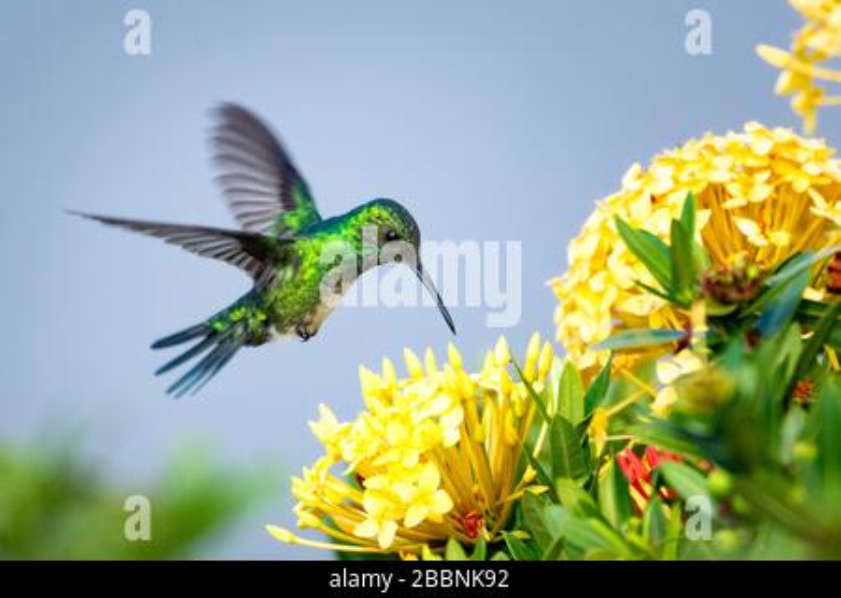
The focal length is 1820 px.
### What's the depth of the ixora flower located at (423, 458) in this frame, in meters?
0.382 m.

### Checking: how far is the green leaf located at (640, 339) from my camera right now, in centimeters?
35.6 cm.

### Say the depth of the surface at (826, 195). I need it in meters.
0.395 m.

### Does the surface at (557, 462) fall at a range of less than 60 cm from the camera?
Yes.

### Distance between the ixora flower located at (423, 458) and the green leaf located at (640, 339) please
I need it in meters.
0.056 m.

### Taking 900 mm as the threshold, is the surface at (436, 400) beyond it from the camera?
No.

